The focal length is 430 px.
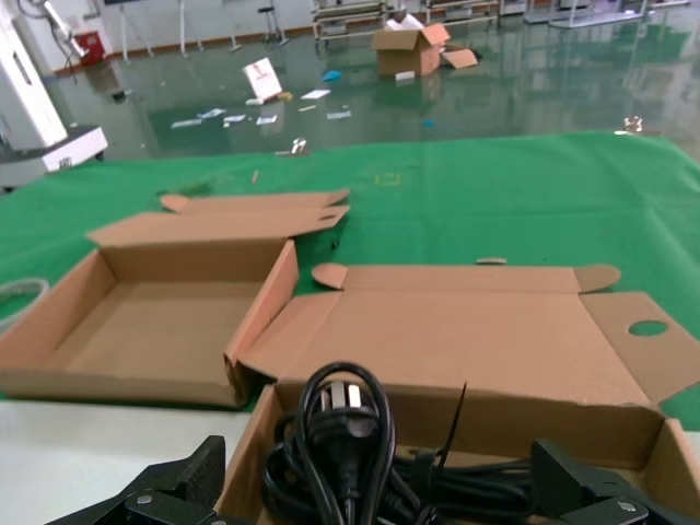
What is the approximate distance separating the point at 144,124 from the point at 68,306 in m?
4.225

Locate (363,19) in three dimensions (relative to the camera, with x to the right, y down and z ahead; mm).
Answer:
(165, -3582, 6186)

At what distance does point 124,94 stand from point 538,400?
609.7 centimetres

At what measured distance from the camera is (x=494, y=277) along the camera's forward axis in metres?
0.444

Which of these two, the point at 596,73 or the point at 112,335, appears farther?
the point at 596,73

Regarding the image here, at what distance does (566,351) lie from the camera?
0.312 m

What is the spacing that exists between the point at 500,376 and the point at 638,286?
22.2 cm

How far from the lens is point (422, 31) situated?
3901 millimetres

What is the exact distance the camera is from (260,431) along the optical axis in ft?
0.916

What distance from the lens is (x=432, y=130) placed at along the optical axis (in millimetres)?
3195

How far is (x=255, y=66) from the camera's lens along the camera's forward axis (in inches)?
154.06

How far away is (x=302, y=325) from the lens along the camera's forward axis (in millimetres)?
386

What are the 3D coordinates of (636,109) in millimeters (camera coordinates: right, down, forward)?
(2074, -1137, 3098)

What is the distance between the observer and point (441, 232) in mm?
534

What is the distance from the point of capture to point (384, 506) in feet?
0.733

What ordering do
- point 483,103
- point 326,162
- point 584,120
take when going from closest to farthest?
point 326,162 < point 584,120 < point 483,103

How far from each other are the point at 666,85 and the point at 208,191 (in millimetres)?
4087

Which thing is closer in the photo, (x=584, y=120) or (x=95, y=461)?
(x=95, y=461)

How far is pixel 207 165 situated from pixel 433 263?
1.790 ft

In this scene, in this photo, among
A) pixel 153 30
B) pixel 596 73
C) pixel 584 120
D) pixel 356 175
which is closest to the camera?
pixel 356 175

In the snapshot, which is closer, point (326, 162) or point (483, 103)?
point (326, 162)

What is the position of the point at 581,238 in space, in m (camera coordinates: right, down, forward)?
(0.261, -0.030, 0.486)

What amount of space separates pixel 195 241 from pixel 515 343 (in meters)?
0.355
